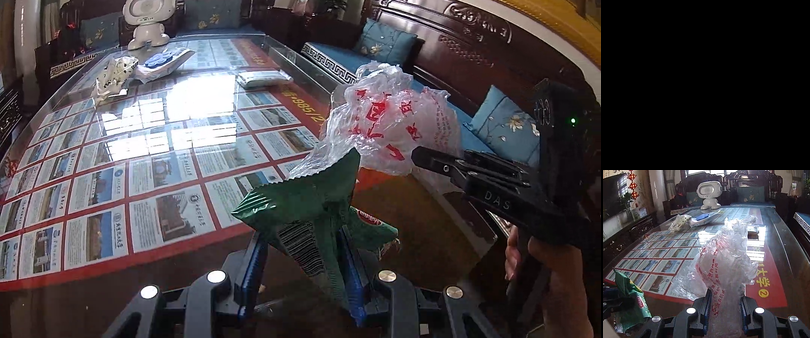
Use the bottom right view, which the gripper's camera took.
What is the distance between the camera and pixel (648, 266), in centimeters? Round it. The camera is separated from pixel (648, 266) by 41 centimeters.
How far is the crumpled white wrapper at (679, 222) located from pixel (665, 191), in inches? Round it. The crumpled white wrapper at (679, 222) and pixel (665, 191) sit about 87 inches from each other.
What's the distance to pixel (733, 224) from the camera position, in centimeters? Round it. From the lens, pixel (733, 224) is about 14 centimeters away.
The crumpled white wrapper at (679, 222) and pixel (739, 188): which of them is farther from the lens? Between the crumpled white wrapper at (679, 222) and pixel (739, 188), the more distant from the lens is pixel (739, 188).
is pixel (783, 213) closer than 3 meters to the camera yes
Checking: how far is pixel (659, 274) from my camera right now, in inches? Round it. Pixel (659, 274) lies at roughly 14 inches from the camera.
